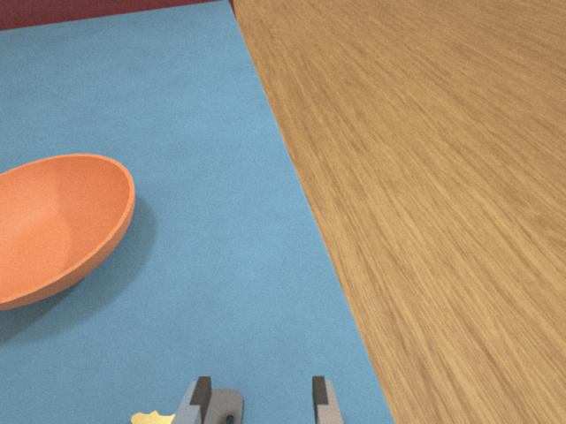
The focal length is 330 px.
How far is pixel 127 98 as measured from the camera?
1.281 ft

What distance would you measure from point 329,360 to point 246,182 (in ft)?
0.504

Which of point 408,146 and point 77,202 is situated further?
point 408,146

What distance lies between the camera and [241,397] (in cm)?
15.8

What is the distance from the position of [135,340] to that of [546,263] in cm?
131.8

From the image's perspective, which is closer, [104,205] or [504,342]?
[104,205]

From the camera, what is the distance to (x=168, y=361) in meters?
0.175

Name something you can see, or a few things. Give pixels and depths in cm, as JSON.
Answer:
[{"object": "key", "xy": [216, 414], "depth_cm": 15.4}, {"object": "bowl", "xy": [59, 223], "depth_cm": 24.8}]

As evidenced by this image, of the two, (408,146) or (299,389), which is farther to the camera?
(408,146)

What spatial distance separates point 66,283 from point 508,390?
3.442 feet

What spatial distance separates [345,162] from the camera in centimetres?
152.3

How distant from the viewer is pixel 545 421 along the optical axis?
2.599ft

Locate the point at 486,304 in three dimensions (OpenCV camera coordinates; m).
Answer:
(0.624, 0.283, 1.005)

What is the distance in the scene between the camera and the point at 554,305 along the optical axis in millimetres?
989

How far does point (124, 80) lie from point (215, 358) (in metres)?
0.392

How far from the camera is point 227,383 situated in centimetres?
16.6

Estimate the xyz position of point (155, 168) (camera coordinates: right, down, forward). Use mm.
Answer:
(-114, -39, 293)

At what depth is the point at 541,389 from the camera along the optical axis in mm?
839
